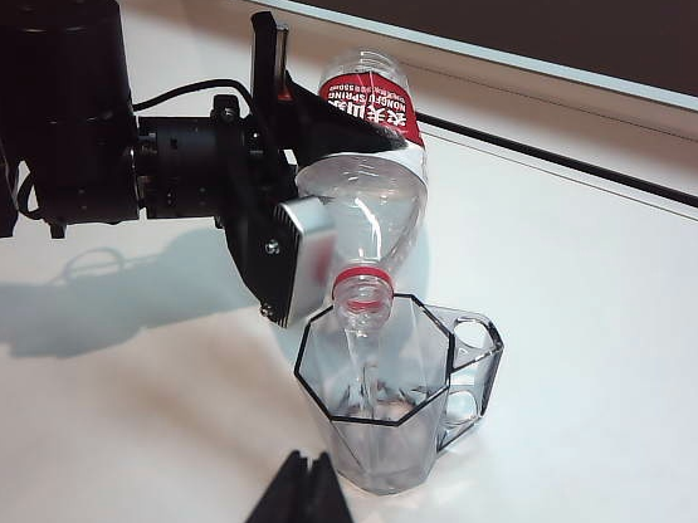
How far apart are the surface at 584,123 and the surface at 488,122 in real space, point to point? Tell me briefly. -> 0.094 metres or so.
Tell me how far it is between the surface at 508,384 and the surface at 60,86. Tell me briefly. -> That's roughly 0.313 metres.
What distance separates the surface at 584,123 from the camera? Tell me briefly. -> Maybe 0.572 metres.
